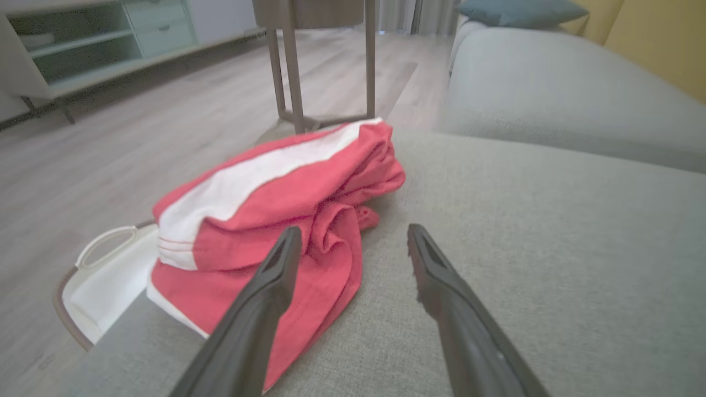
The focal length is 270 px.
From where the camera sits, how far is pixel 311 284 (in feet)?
0.55

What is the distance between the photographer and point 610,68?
2.217ft

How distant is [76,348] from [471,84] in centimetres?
104.3

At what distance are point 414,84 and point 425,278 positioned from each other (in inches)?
73.53

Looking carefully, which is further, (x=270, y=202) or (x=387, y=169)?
(x=387, y=169)

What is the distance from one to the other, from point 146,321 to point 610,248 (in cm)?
34.9

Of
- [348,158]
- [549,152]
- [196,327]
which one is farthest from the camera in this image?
[549,152]

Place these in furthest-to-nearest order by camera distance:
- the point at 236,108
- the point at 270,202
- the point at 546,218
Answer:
1. the point at 236,108
2. the point at 546,218
3. the point at 270,202

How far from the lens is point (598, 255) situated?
19.6 cm

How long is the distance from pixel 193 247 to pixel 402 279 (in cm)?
13.7

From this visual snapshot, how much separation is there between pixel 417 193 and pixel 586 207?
152 millimetres

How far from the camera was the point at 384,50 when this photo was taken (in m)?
2.46

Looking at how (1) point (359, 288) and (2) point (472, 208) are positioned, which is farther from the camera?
(2) point (472, 208)

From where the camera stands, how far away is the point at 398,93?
5.204ft

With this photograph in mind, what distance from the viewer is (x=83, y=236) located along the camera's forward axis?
2.449 feet

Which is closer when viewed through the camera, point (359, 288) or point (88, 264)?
point (359, 288)

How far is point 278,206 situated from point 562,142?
1.738ft

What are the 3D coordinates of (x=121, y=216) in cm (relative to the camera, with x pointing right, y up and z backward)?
(-71.5, -2.0, -80.9)

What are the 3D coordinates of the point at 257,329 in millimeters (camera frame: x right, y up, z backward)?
(-23, -29, -66)

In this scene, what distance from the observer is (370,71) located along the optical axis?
1104 millimetres

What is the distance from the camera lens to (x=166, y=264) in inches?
6.65

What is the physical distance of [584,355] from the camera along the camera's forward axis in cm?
14.6

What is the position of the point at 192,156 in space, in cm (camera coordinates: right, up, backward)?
(-64.2, 21.5, -106.5)
